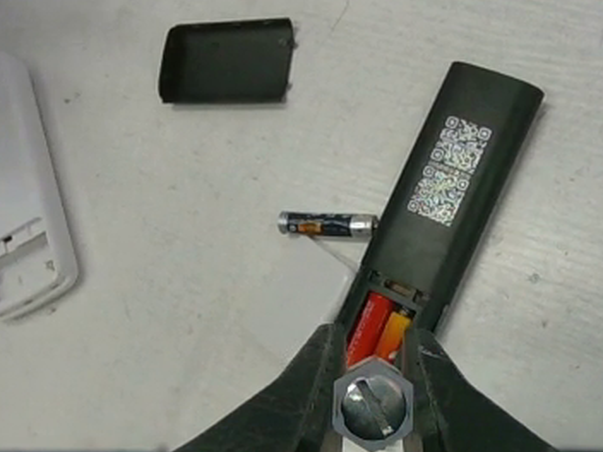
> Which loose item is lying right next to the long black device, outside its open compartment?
A single battery is lying next to the black device.
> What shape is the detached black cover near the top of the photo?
The detached black cover is roughly rectangular.
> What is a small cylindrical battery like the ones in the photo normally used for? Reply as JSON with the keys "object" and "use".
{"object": "battery", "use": "supplying electrical power to small devices"}
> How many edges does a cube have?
A cube has 12 edges.
> Camera-wise, the spot at x=579, y=180 or the spot at x=185, y=309, which is closer?
Checking the spot at x=579, y=180 against the spot at x=185, y=309, the one with less depth is the spot at x=579, y=180.
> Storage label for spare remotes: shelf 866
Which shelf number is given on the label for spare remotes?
Shelf 866
